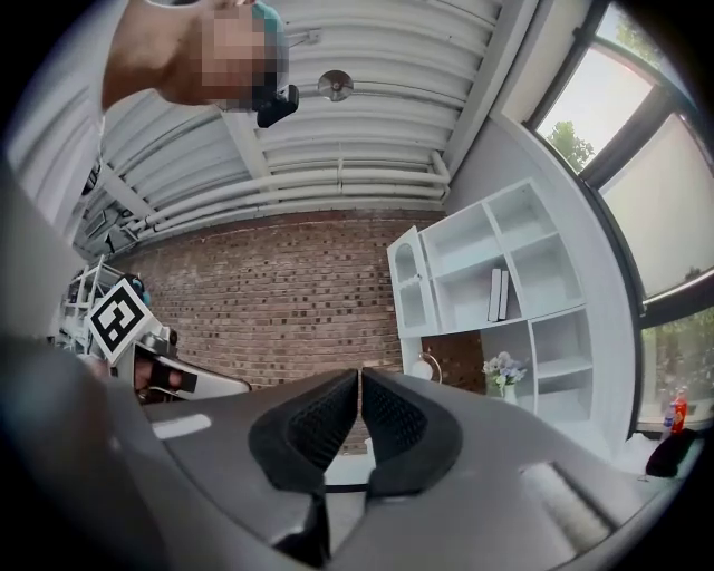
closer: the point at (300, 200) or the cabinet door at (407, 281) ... cabinet door at (407, 281)
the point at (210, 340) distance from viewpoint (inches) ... 46.2
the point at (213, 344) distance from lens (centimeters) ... 116.8
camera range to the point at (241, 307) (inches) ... 50.8
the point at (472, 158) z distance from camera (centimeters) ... 113.8
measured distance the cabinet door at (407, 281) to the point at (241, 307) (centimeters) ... 136.5
